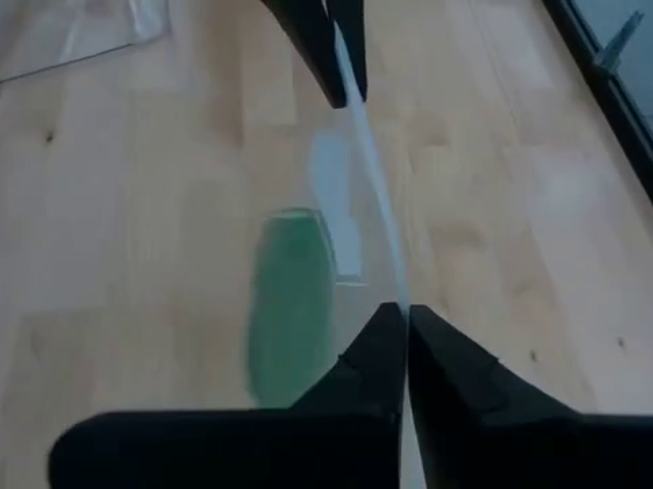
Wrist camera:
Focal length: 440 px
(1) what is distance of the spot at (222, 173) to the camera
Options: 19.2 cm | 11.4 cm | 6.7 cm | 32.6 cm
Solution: 32.6 cm
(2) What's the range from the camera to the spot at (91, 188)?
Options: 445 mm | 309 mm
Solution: 309 mm
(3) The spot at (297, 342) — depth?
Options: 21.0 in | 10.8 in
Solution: 10.8 in
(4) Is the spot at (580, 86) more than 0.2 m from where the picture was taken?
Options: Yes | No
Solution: Yes
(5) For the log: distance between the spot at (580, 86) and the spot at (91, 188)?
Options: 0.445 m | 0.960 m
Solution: 0.445 m
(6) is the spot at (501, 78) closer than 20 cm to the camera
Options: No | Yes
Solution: No
